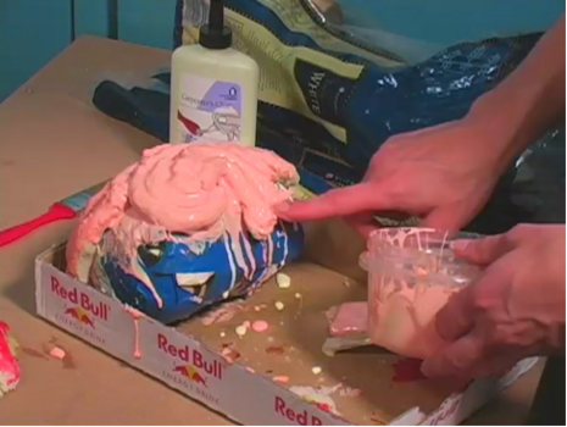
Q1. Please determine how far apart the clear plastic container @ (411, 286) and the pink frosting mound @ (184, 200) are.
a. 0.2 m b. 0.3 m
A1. a

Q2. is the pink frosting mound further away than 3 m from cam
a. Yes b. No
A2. b

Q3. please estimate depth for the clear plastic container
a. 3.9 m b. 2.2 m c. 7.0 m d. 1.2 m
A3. d

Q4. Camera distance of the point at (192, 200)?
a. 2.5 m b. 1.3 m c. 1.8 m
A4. b

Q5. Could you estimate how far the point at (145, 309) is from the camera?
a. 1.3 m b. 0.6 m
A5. a

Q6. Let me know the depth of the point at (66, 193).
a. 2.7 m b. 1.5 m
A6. b

